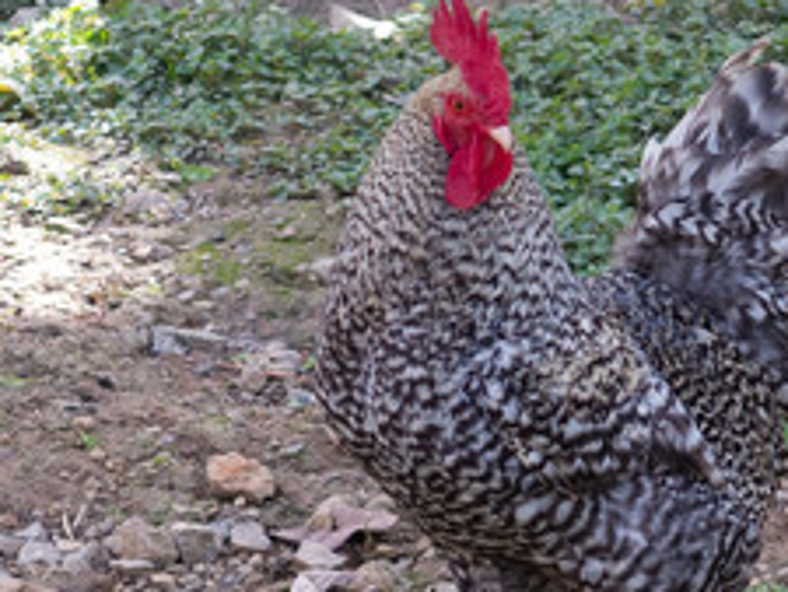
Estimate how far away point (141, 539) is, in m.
5.570
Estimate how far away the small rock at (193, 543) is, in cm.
562.9
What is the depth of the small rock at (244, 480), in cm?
588.3
